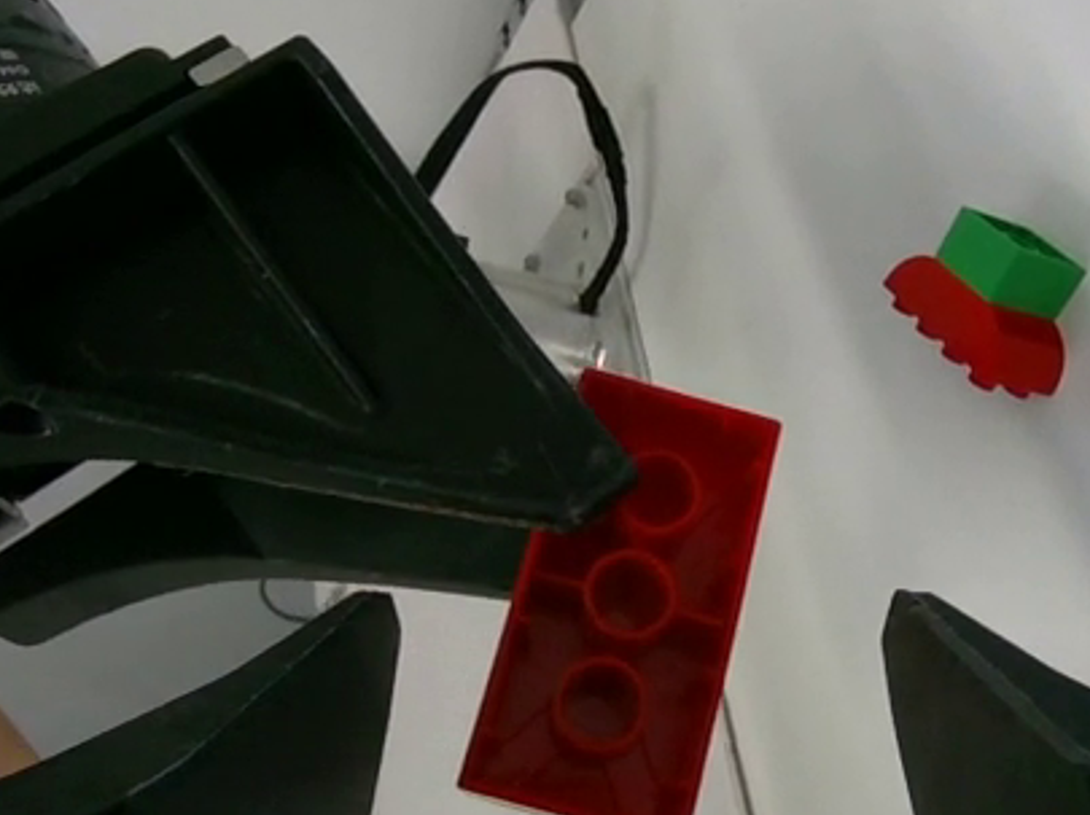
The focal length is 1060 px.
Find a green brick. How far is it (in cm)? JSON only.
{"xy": [1005, 262], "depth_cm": 32.3}
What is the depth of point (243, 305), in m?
0.152
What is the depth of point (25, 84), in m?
0.175
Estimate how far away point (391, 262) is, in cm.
15.5
